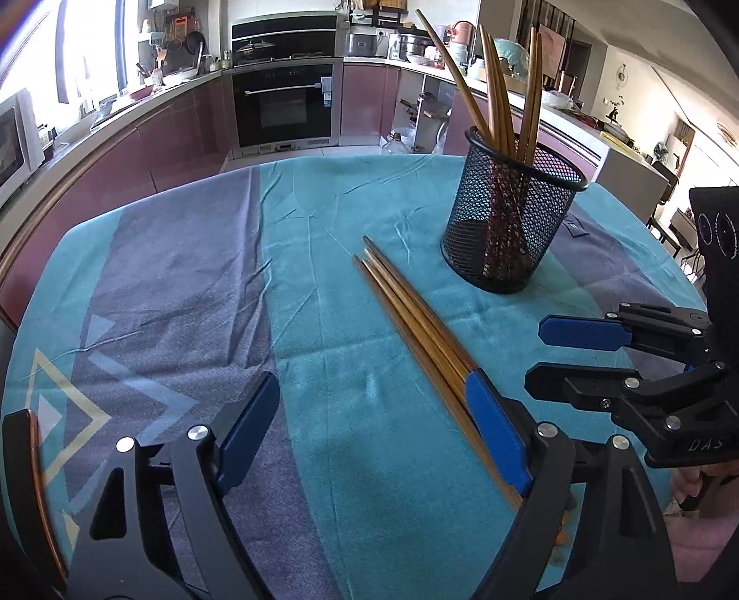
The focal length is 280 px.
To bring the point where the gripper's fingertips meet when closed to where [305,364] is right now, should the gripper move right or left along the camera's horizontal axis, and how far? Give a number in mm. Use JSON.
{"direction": "left", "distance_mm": 35}

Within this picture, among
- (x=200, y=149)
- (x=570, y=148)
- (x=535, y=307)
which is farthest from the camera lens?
(x=200, y=149)

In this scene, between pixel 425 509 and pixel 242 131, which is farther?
pixel 242 131

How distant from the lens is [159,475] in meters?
0.053

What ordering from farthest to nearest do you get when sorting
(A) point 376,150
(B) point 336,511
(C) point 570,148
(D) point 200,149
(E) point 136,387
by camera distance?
(A) point 376,150
(D) point 200,149
(C) point 570,148
(E) point 136,387
(B) point 336,511

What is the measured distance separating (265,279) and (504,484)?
0.190 metres

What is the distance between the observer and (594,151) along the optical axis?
489mm

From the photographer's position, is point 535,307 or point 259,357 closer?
point 259,357

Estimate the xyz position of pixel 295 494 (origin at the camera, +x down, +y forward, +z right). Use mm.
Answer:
(89, 103, -35)

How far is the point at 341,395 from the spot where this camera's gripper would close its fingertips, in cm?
2.3

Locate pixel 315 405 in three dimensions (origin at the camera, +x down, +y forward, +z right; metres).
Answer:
(0.054, 0.133, -0.028)

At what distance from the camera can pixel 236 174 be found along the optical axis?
25.7 cm

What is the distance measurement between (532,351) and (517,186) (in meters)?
0.104

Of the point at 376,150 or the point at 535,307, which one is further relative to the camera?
the point at 376,150

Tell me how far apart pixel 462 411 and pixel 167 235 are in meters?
0.268

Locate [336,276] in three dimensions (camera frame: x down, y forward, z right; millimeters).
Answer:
(-15, 191, -23)

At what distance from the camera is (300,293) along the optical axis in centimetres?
17.9

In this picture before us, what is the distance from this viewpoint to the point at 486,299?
0.619 feet

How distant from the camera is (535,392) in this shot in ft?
0.352

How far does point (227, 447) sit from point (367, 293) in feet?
0.432

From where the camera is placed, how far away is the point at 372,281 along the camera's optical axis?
190 mm

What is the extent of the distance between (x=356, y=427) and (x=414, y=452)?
3.1cm

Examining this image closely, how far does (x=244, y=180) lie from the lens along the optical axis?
253 millimetres

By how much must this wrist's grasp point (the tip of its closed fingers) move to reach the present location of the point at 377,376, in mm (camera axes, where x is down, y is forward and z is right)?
(7, 16, 3)

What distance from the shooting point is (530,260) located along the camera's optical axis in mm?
177

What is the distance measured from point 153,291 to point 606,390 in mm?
274

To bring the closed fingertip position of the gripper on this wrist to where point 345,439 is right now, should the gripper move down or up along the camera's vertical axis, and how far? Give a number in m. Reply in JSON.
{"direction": "down", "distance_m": 0.032}
